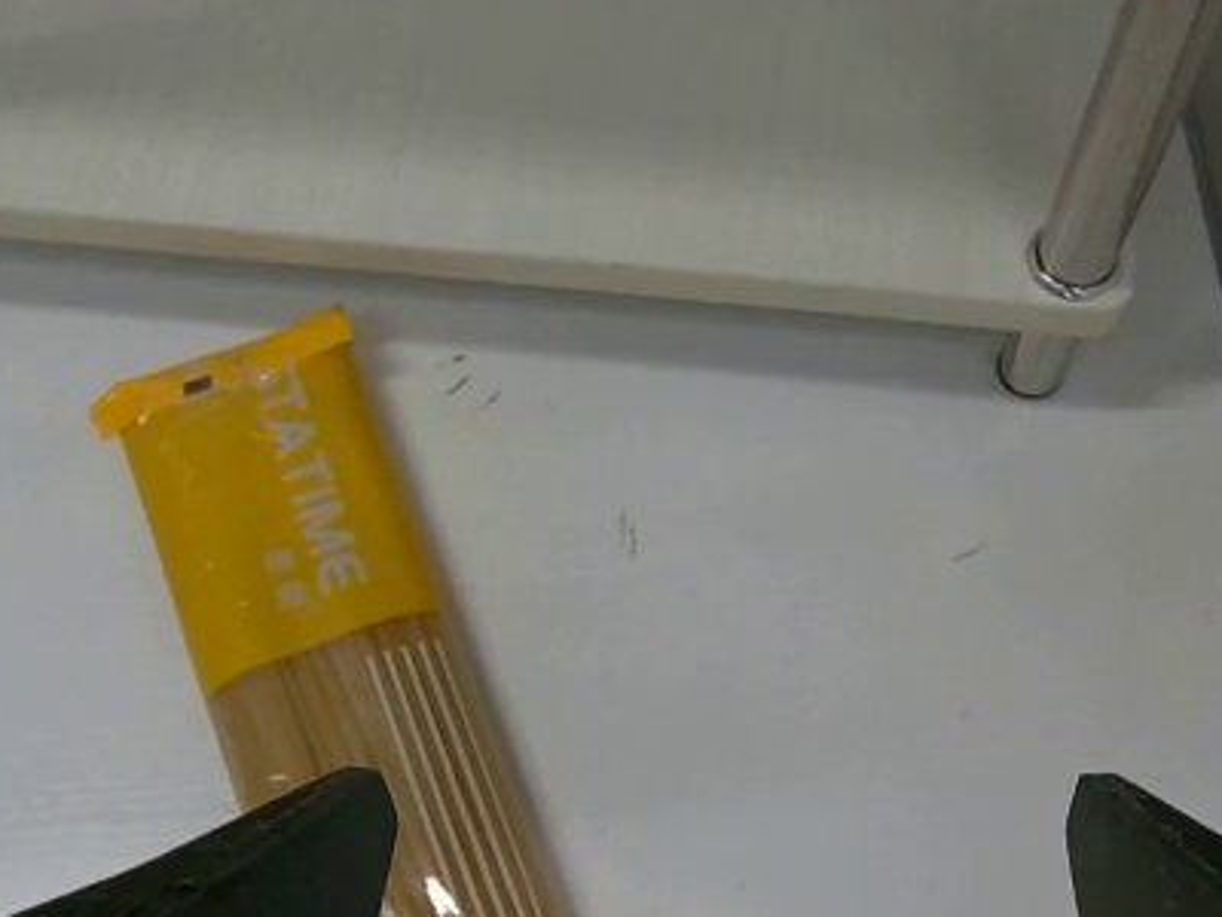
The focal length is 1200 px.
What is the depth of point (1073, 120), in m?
0.405
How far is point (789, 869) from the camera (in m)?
0.389
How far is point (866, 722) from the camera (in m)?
0.405
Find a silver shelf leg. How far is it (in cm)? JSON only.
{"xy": [1128, 102], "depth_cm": 31.1}
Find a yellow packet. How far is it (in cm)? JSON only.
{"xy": [352, 725], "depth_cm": 37.9}
